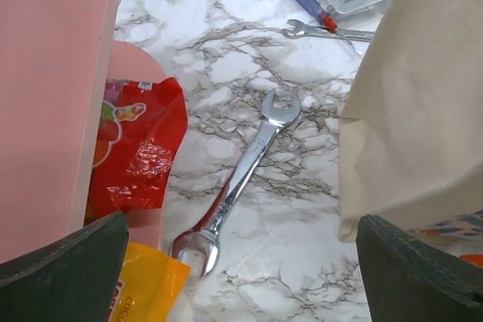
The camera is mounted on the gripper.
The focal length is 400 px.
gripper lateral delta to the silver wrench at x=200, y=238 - left 2 inches
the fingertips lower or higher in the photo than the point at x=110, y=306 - higher
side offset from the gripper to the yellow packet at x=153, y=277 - left 3 inches
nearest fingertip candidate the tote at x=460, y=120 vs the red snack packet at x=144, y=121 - the tote
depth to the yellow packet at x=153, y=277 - 12 inches
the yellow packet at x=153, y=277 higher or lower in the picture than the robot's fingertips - lower
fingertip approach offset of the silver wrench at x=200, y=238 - 5 inches
